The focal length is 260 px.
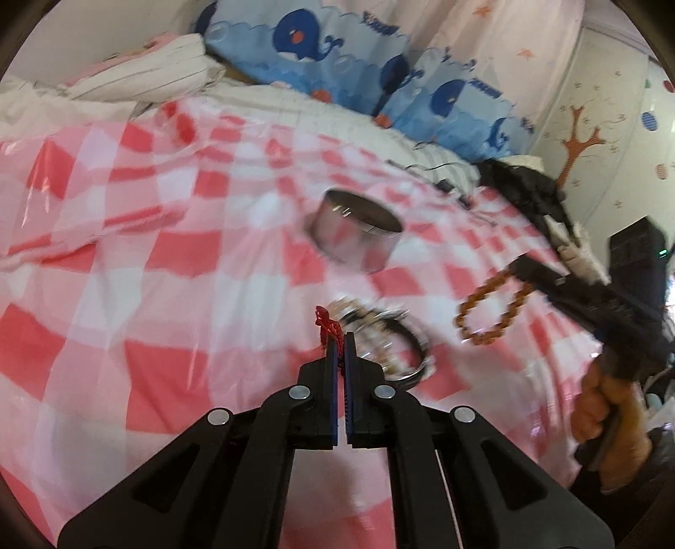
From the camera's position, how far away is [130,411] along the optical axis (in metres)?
0.087

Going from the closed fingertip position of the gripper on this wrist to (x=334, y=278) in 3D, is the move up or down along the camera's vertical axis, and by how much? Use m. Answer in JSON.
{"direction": "up", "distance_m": 0.032}

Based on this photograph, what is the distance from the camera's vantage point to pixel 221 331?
5.54 inches

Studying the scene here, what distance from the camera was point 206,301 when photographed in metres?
0.149

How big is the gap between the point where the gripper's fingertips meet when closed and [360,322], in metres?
0.072

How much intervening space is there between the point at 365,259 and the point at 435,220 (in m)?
0.232

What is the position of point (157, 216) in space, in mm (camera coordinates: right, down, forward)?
(-144, -47, 171)

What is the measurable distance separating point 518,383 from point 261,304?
0.265 metres

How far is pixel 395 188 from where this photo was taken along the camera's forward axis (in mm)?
481

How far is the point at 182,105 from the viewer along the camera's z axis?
0.968 ft

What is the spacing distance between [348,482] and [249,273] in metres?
0.146

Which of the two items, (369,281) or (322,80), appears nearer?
(369,281)

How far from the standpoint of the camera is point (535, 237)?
2.009ft

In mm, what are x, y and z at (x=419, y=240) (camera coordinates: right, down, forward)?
(118, -49, 351)

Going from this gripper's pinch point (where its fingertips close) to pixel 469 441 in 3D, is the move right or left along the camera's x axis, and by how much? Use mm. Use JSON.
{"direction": "right", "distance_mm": 36}

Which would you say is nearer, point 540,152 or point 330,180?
point 330,180

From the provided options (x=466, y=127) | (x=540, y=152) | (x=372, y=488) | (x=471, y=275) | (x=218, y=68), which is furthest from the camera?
(x=540, y=152)

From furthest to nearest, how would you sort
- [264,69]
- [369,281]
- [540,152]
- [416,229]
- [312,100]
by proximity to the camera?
[540,152]
[312,100]
[264,69]
[416,229]
[369,281]

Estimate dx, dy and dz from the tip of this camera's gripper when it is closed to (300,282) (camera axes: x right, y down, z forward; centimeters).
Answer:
(-2.8, -2.9, 7.4)

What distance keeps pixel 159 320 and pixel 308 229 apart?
0.184m

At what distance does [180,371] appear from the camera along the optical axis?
11.6 cm

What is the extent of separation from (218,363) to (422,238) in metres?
0.320

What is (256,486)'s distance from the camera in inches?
1.65

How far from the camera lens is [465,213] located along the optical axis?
1.871 ft

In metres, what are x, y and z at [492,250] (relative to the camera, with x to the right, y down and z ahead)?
(0.296, -0.048, 0.429)
